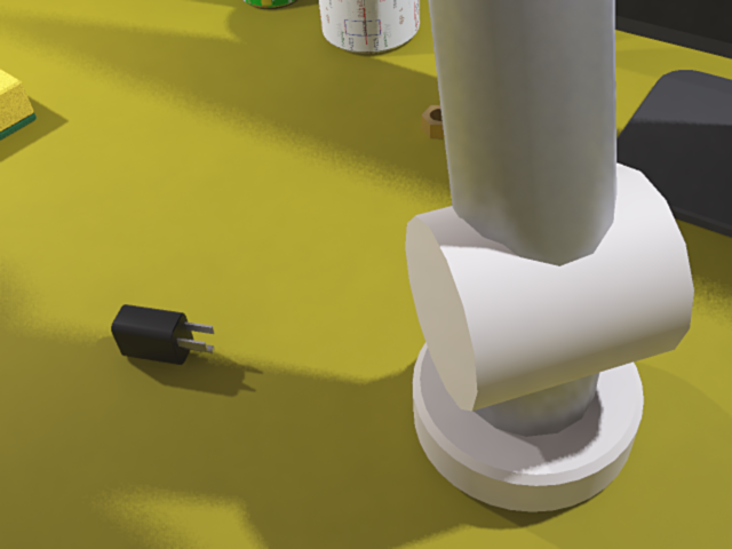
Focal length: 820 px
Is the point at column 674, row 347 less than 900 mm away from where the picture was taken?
Yes
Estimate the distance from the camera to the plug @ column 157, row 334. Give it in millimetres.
487
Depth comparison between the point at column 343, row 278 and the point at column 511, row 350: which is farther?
point at column 343, row 278
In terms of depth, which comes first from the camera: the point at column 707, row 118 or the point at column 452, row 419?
point at column 452, row 419
